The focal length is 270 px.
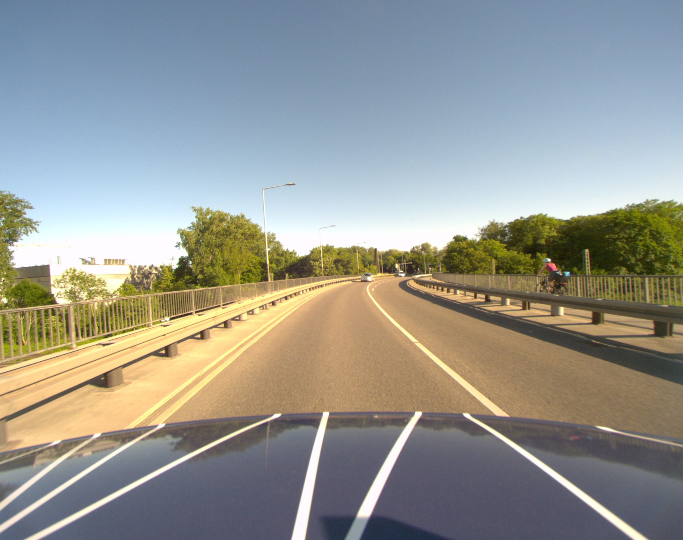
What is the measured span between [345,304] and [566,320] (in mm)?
8693

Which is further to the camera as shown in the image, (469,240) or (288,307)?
(469,240)

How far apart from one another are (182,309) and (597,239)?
92.4 m

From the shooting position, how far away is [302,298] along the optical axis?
16.8m

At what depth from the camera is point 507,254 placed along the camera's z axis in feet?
249

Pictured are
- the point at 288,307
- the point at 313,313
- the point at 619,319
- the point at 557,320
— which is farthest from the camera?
the point at 288,307

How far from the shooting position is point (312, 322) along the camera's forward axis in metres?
9.44

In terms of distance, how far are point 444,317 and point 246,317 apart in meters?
6.91

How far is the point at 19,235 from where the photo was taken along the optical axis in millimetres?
67204

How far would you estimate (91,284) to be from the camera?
51.2 metres

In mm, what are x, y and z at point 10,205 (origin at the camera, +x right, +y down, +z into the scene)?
(-86298, -16767, 66227)

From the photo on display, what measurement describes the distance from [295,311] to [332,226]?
31195mm

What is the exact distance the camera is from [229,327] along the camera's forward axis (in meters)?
7.30

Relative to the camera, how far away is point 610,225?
69.7m

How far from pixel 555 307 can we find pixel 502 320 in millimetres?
1524

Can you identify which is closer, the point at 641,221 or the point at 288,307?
the point at 288,307

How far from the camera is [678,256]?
67483 mm

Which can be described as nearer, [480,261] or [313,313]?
[313,313]

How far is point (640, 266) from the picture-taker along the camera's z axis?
68657mm

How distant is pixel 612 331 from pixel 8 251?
367 feet

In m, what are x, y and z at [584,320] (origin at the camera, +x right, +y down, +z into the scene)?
(6.87, 1.45, 8.19)

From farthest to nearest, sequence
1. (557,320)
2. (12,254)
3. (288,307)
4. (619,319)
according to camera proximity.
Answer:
(12,254) → (288,307) → (557,320) → (619,319)

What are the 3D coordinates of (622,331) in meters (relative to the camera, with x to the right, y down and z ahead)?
(6.55, 1.45, 6.80)
